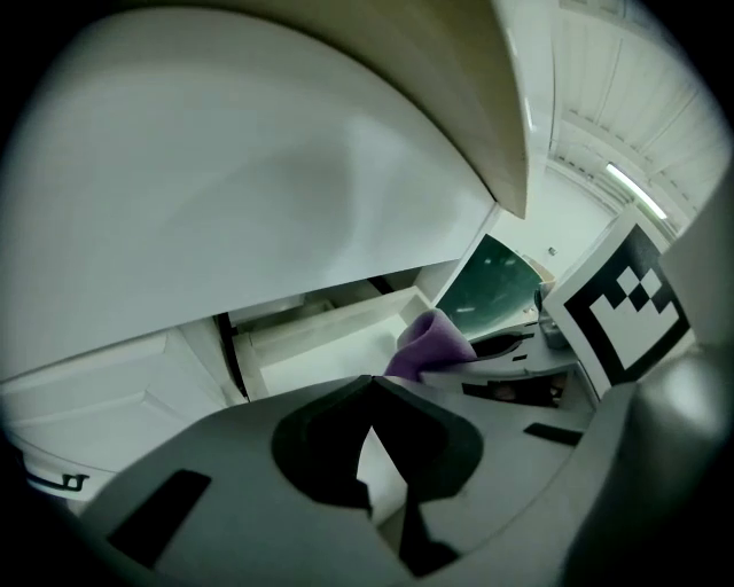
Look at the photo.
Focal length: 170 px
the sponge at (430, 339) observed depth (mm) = 141
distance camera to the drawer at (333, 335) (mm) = 202
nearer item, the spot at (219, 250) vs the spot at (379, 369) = spot at (219, 250)
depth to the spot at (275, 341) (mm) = 137
